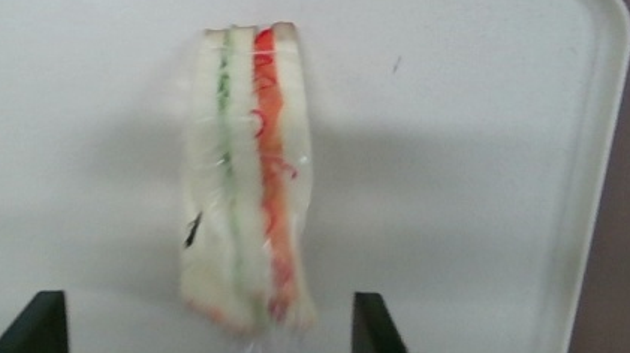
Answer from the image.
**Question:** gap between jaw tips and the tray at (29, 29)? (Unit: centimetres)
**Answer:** 18.2

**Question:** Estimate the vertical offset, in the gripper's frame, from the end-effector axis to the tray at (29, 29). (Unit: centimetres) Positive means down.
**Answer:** -7.7

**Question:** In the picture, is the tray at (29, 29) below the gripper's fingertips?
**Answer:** no

